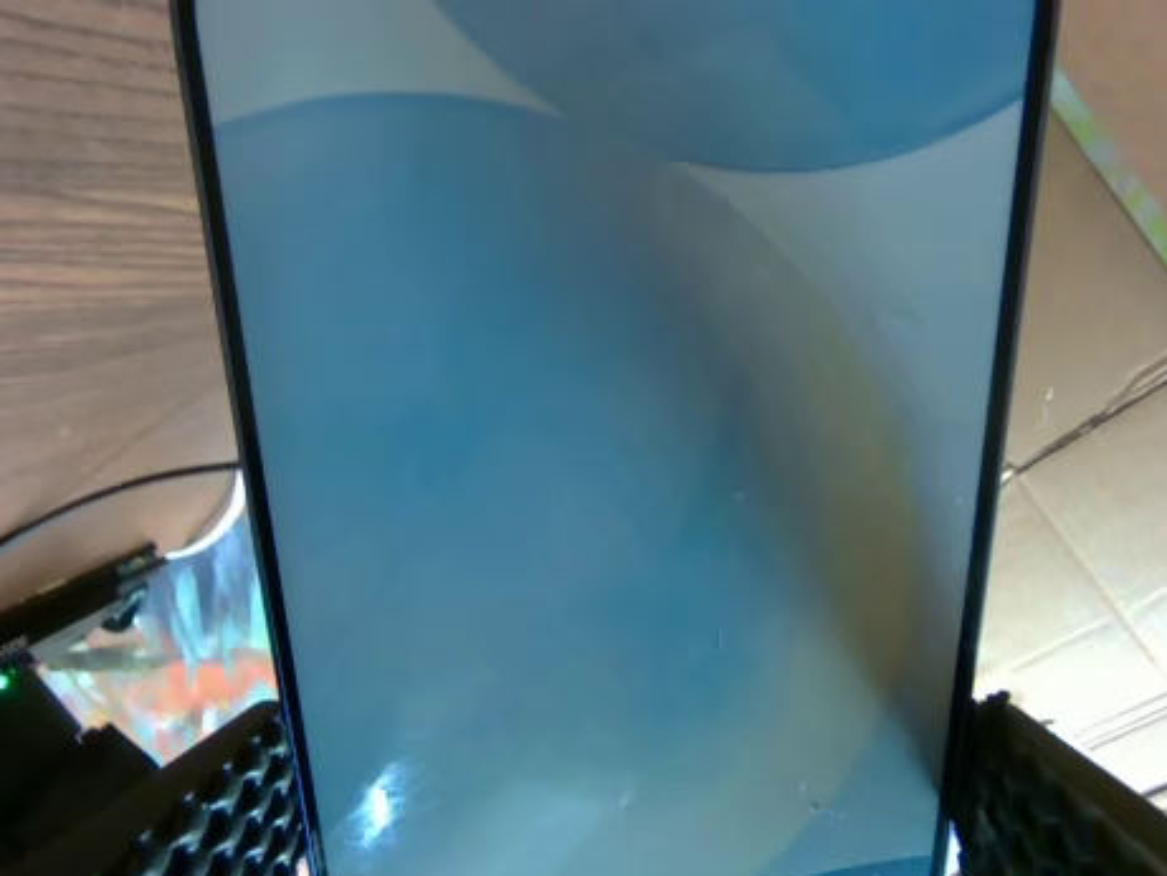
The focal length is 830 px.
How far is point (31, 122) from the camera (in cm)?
18.4
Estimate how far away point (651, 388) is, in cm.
7.3
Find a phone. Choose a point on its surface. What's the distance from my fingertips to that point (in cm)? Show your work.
Where the fingertips would meet: at (601, 748), depth ≈ 9.5 cm
Phone: at (621, 229), depth ≈ 6.9 cm
Ahead = object depth - fingertip depth = 6.9 - 9.5 = -2.6 cm
Right of the fingertips ≈ 0.2 cm
Down from the fingertips ≈ -5.3 cm
Total distance = √(ahead² + right² + down²) = √((-2.6)² + 0.2² + (-5.3)²) = 5.9 cm
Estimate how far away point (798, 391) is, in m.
0.074
